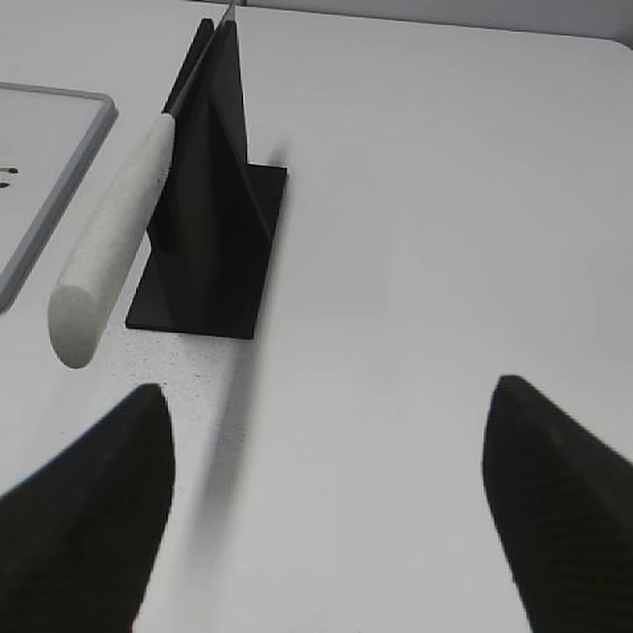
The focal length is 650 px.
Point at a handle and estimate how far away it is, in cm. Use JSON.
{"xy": [116, 234], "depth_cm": 25.3}
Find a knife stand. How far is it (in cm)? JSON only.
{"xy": [212, 198], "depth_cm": 38.4}
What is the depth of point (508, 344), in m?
0.407
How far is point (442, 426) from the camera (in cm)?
37.0
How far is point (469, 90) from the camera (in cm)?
57.7
